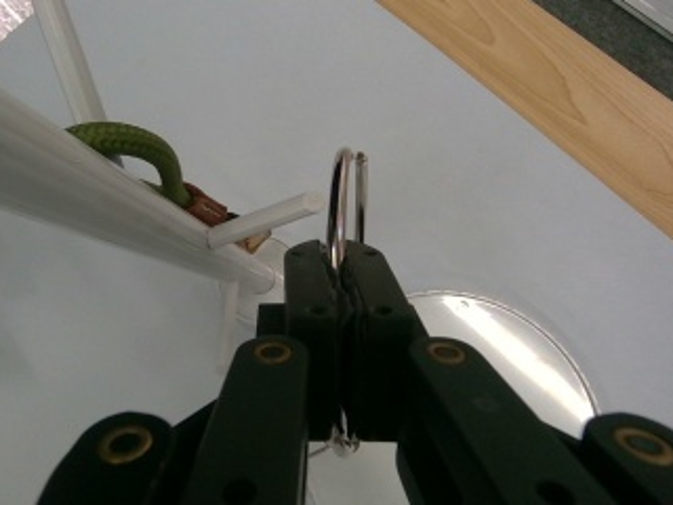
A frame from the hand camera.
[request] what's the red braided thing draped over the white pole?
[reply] It's green, not red.
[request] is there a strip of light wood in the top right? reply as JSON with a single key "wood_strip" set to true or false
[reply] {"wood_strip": true}
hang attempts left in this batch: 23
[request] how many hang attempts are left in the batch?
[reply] There are 23 hang attempts left.
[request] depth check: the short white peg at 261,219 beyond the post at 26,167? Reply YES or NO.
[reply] YES.
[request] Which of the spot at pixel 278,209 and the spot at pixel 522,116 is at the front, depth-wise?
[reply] spot at pixel 278,209
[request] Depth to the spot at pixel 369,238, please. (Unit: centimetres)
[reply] 30.0
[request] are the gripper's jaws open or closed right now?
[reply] They're closed around a shiny metal piece.
